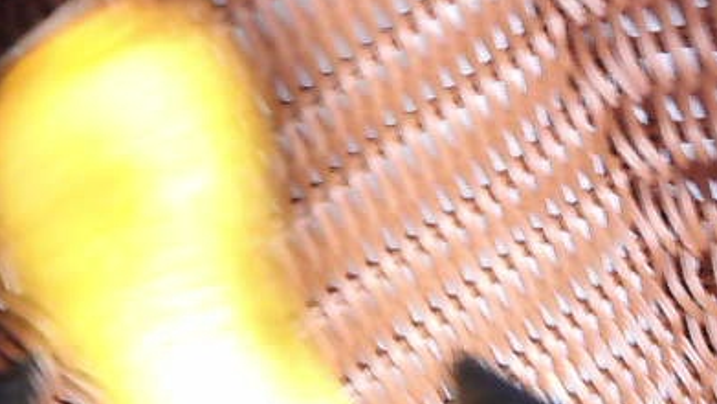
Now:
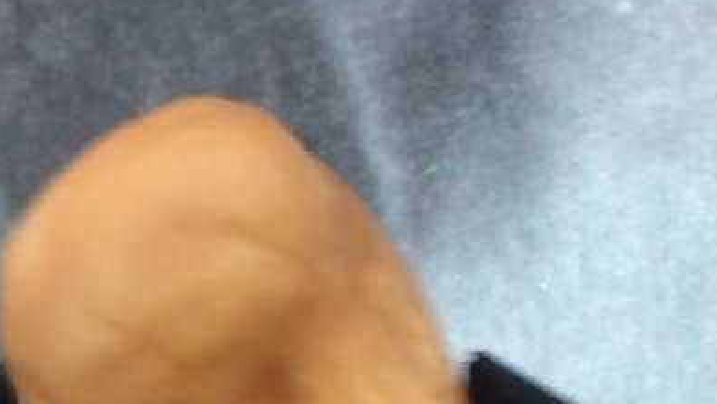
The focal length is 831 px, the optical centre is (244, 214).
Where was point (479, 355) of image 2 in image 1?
on the gripper
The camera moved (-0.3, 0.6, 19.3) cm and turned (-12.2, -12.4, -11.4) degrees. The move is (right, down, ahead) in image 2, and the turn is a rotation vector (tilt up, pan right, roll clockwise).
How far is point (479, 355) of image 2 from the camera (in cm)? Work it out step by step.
Same point in image 1: it moves with the camera, so can't triangulate
Depth ≈ 13.0 cm
